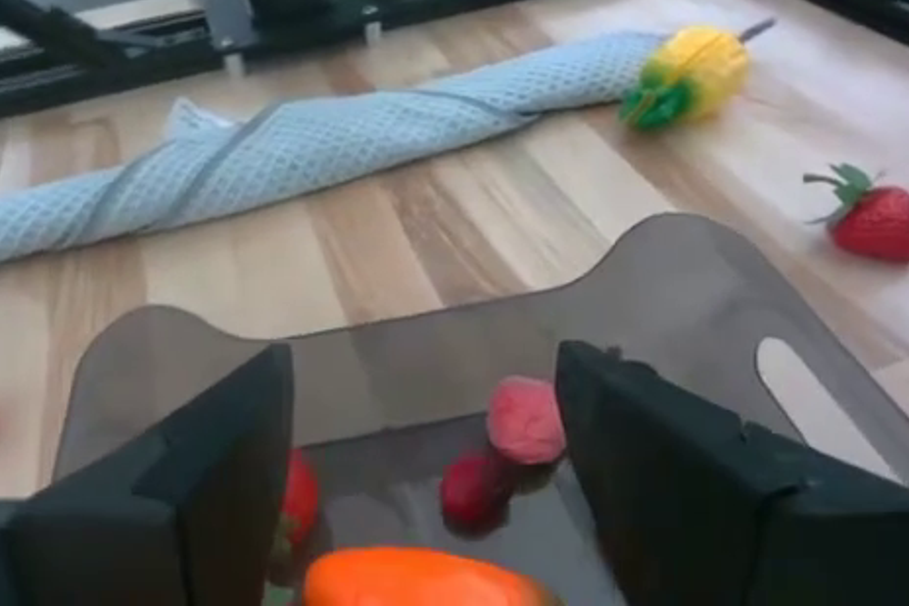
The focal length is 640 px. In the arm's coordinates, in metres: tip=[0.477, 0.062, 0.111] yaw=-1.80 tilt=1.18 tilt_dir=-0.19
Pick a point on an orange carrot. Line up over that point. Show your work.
Orange carrot: pixel (367, 575)
Going straight down, the gripper lands at: (432, 568)
Error right in the picture ≈ -0.017 m
Error up in the picture ≈ -0.001 m
Picture right, in the arm's axes = (cos(yaw), sin(yaw)) = (cos(-1.80), sin(-1.80)) = (-0.227, -0.974)
Picture up, in the arm's axes = (-sin(yaw), cos(yaw)) = (0.974, -0.227)
Move = error right × picture right + error up × picture up = -0.017 × (-0.227, -0.974) + (-0.001) × (0.974, -0.227) = (0.003, 0.017) m
Goal = tip + move = (0.477, 0.062) + (0.003, 0.017) = (0.480, 0.079) m
Length of the move = √(0.003² + 0.017²) = 0.017 m
Lined up before the move (within 0.02 m)? 0.017 < 0.02, so yes
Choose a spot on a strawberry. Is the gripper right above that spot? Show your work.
Strawberry: pixel (876, 222)
Going straight down, the gripper lands at: (432, 568)
Error right in the picture ≈ 0.198 m
Error up in the picture ≈ 0.140 m
Picture right, in the arm's axes = (cos(yaw), sin(yaw)) = (cos(-1.80), sin(-1.80)) = (-0.227, -0.974)
Picture up, in the arm's axes = (-sin(yaw), cos(yaw)) = (0.974, -0.227)
Move = error right × picture right + error up × picture up = 0.198 × (-0.227, -0.974) + 0.140 × (0.974, -0.227) = (0.091, -0.225) m
Goal = tip + move = (0.477, 0.062) + (0.091, -0.225) = (0.568, -0.163) m
Length of the move = √(0.091² + (-0.225)²) = 0.243 m
Lined up (within 0.02 m)? 0.243 ≥ 0.02, so no
